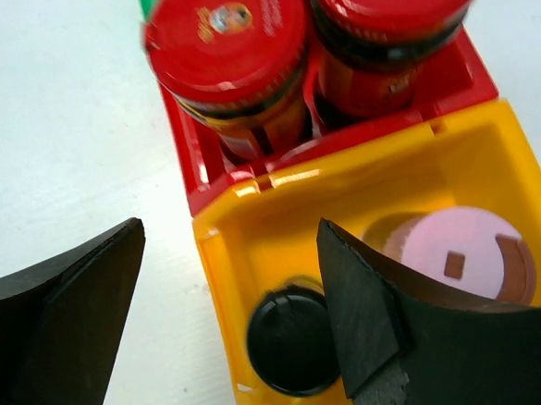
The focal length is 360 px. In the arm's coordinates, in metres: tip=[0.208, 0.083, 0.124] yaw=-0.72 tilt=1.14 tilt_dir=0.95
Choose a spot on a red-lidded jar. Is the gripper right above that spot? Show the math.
Red-lidded jar: at (225, 44)
Going straight down, the gripper lands at: (267, 248)
Offset right in the image ≈ 0.004 m
Offset up in the image ≈ 0.067 m
Image right, in the arm's axes = (cos(yaw), sin(yaw)) = (cos(-0.72), sin(-0.72)) = (0.752, -0.659)
Image up, in the arm's axes = (-sin(yaw), cos(yaw)) = (0.659, 0.752)
Move = offset right × image right + offset up × image up = 0.004 × (0.752, -0.659) + 0.067 × (0.659, 0.752) = (0.047, 0.048) m
New position = tip + move = (0.208, 0.083) + (0.047, 0.048) = (0.255, 0.131) m
Distance to move = √(0.047² + 0.048²) = 0.067 m
Lined up (within 0.02 m)? 0.067 ≥ 0.02, so no
